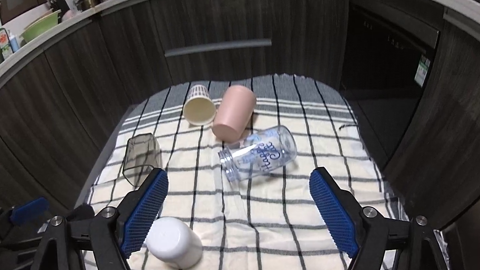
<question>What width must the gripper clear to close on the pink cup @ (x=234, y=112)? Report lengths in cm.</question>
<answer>6.6 centimetres</answer>
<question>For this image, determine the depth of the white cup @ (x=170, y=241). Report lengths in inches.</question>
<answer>8.1 inches</answer>
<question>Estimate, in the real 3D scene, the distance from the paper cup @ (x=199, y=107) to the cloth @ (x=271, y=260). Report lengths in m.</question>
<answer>0.334 metres</answer>
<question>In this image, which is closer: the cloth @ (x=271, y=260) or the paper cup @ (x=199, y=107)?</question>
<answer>the cloth</answer>
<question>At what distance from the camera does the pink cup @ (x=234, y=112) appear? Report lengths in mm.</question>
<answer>398 millimetres</answer>
